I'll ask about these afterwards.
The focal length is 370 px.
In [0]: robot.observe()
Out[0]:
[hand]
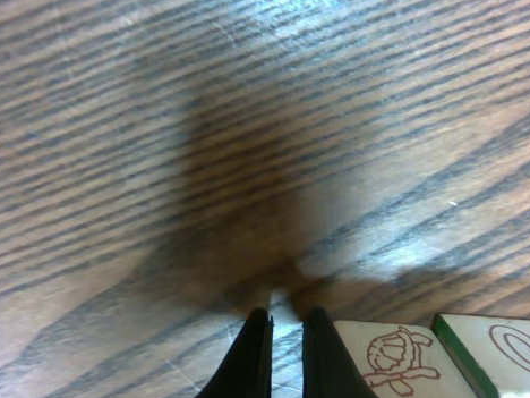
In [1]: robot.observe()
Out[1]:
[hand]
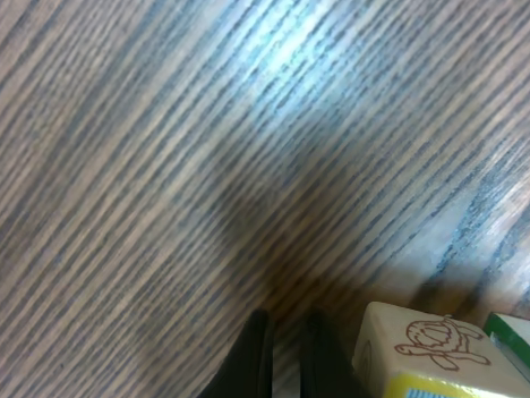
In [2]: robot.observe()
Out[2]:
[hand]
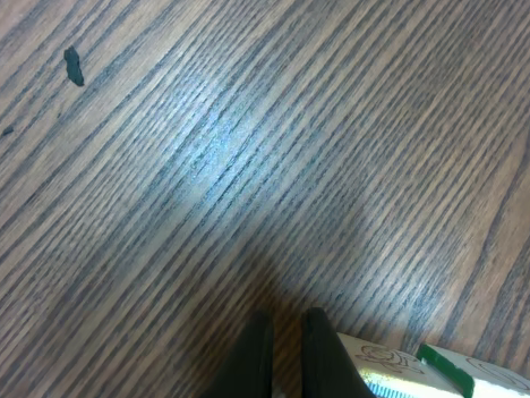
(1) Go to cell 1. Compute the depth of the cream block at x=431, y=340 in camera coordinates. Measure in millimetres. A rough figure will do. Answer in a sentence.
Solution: The estimated depth of the cream block at x=431, y=340 from the camera is 77 millimetres.
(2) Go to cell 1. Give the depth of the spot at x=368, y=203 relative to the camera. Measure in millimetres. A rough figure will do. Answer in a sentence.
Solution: The spot at x=368, y=203 lies at roughly 91 millimetres from the camera.
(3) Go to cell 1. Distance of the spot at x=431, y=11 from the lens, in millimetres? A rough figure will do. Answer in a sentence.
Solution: The depth of the spot at x=431, y=11 is 83 millimetres.
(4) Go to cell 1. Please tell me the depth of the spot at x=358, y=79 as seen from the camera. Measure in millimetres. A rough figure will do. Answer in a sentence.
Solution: In camera coordinates, the spot at x=358, y=79 has a depth of 88 millimetres.
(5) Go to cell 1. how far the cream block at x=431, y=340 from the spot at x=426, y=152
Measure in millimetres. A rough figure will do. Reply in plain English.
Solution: Straight-line distance, the cream block at x=431, y=340 to the spot at x=426, y=152: 43 millimetres.
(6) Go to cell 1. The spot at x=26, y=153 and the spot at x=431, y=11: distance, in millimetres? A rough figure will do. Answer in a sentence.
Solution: The spot at x=26, y=153 and the spot at x=431, y=11 sit about 110 millimetres from each other.
